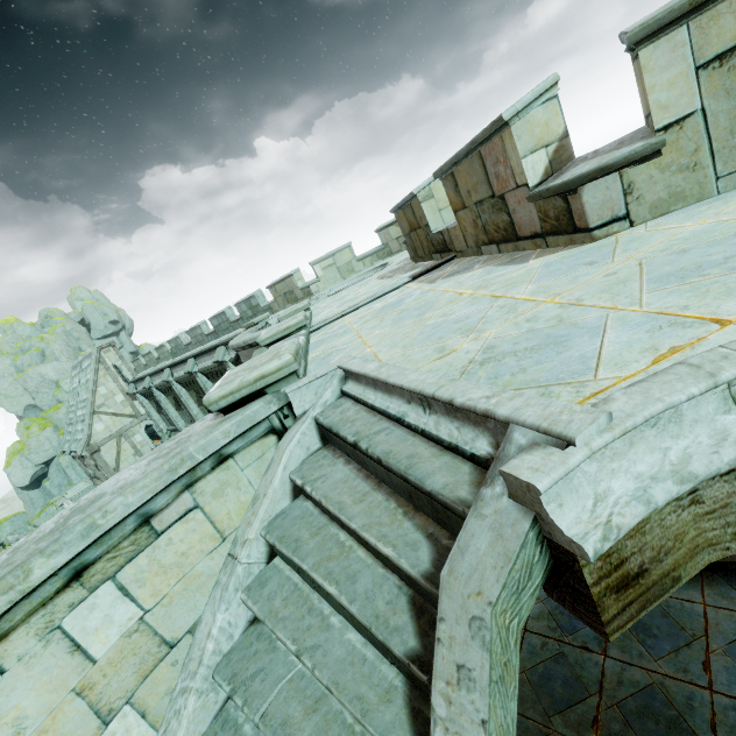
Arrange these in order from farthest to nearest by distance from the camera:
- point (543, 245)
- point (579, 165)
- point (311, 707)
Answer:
point (543, 245), point (579, 165), point (311, 707)

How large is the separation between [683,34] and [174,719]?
244 inches

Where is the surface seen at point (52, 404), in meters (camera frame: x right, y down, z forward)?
(-32.02, 3.70, 37.92)

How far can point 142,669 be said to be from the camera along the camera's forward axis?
9.23 feet

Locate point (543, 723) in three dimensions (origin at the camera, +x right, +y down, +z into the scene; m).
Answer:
(1.94, 3.94, 4.12)

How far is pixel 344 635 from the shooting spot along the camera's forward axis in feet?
7.27

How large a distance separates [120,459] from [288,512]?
30506 mm

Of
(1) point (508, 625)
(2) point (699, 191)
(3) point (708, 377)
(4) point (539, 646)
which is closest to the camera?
(3) point (708, 377)

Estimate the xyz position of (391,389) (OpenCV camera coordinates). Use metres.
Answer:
(0.16, 0.14, 2.47)

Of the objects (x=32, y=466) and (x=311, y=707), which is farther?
(x=32, y=466)

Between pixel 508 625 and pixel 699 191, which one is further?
pixel 699 191

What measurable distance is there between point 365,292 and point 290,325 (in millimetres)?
2954

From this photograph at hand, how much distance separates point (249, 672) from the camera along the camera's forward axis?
2.60m

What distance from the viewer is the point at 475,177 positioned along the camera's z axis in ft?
16.2

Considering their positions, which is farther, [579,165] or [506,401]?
[579,165]

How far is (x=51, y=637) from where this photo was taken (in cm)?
247

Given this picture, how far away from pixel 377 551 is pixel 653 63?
4.09 meters

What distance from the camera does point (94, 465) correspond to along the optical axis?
28.3m

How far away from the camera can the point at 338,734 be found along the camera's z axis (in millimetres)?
2005

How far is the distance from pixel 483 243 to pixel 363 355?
10.4ft

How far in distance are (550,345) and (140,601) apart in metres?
3.45

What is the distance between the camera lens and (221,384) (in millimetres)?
3495

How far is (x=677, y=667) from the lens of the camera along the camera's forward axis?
4029mm
